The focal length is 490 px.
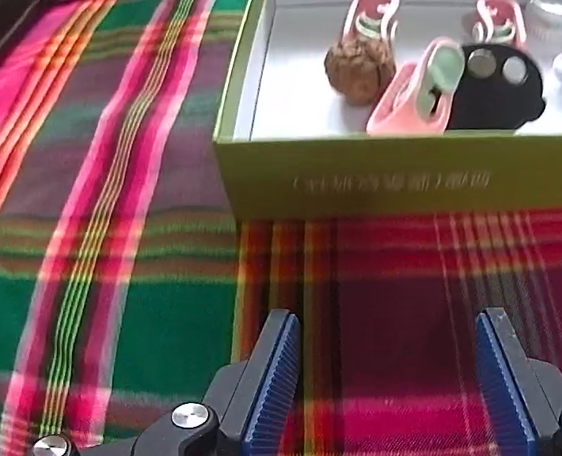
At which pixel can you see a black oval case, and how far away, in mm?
(498, 92), 157 mm

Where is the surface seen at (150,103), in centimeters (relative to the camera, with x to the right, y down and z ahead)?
(-5.9, -5.3, 20.7)

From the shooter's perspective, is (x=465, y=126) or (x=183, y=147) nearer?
(x=465, y=126)

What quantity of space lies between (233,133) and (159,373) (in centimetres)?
7.7

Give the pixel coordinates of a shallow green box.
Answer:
(466,179)

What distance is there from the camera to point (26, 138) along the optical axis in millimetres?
209

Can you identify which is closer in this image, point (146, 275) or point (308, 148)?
point (308, 148)

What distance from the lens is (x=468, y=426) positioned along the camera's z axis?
112mm

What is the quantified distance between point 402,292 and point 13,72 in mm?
250

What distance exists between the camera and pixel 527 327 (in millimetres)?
125

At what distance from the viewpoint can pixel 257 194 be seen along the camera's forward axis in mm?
148

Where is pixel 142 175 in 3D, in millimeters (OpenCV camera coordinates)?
(-54, -19, 181)

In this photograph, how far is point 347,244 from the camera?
15.0 cm

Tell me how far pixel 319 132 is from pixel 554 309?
0.342 feet

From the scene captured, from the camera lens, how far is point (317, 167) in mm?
137

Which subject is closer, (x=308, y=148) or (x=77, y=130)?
(x=308, y=148)

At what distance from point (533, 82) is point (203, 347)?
0.481 ft

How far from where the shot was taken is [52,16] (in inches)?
11.27

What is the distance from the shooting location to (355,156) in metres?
0.132
